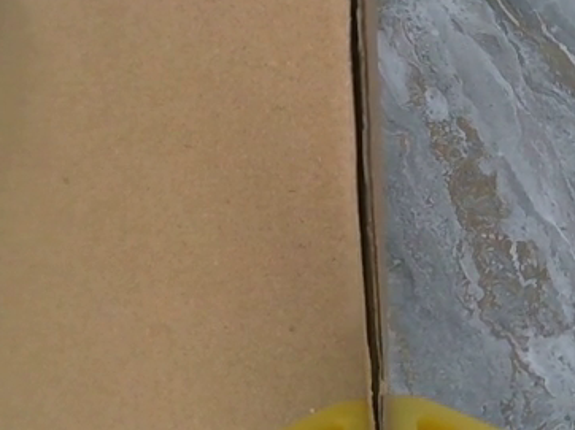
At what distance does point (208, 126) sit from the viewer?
7.62 inches

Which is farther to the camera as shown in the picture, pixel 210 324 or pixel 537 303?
pixel 537 303

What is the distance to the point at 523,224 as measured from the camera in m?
0.30

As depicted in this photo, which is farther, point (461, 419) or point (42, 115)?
point (42, 115)

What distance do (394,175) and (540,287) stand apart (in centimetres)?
9.3

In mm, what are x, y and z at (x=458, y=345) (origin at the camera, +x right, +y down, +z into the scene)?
(80, 61, 286)

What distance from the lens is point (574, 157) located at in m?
0.31

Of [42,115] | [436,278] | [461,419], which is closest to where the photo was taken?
[461,419]

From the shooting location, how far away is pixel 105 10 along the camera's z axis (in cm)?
20.6

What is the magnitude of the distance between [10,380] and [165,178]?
0.09 meters

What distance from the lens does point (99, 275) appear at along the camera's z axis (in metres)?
0.21

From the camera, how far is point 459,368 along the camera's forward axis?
28.4cm

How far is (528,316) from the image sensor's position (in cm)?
29.3

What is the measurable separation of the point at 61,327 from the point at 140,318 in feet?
0.10

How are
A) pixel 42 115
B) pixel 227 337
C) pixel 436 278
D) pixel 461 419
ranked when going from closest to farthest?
pixel 461 419
pixel 227 337
pixel 42 115
pixel 436 278

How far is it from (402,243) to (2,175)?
0.544ft

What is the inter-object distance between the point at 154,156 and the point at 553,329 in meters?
0.21

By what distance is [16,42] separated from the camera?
0.725ft

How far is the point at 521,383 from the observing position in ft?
0.94

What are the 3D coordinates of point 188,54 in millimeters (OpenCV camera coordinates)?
(-30, -49, 195)

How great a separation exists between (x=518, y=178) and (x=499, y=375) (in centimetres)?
9.8

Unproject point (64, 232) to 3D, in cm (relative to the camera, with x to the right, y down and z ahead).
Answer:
(-7.1, 0.5, 21.2)

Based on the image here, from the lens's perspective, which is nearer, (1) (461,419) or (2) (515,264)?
(1) (461,419)
